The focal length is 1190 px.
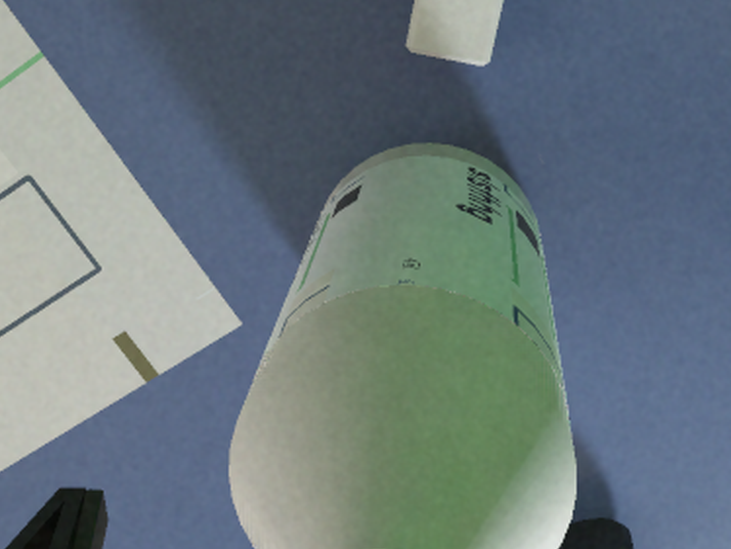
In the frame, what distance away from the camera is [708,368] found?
371mm

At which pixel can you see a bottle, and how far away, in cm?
(405, 444), 20.7 cm

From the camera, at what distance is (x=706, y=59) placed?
0.34m

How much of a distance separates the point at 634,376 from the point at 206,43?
166 millimetres

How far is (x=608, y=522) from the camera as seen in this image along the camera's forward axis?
386 millimetres

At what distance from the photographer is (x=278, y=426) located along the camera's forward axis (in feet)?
0.73

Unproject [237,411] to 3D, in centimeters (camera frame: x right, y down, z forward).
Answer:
(-4.2, 4.5, 39.1)

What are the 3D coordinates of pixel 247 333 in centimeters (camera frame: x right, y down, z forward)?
(-3.8, 1.9, 38.1)

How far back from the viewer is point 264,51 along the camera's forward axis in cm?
34.9

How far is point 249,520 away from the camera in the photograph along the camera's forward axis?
0.23m

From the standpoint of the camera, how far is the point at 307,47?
1.139 ft

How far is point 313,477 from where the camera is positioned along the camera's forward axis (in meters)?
0.21
